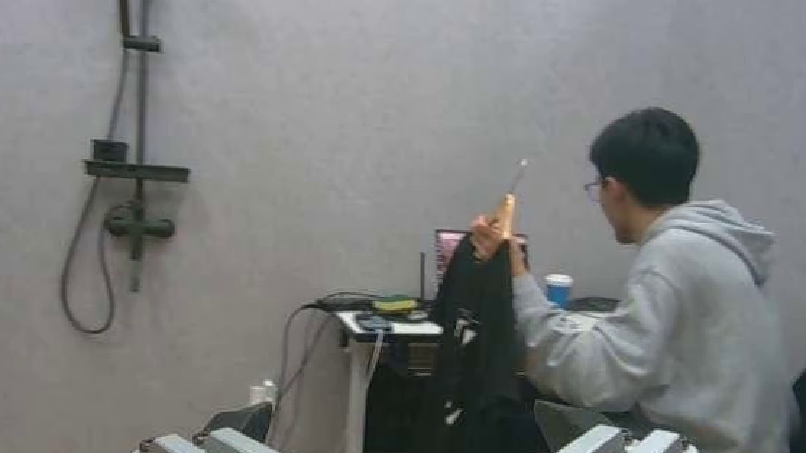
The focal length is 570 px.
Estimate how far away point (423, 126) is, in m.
1.893
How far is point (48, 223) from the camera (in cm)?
164.2
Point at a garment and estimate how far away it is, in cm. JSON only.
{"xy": [686, 355], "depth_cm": 97.4}
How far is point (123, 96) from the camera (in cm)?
164.4
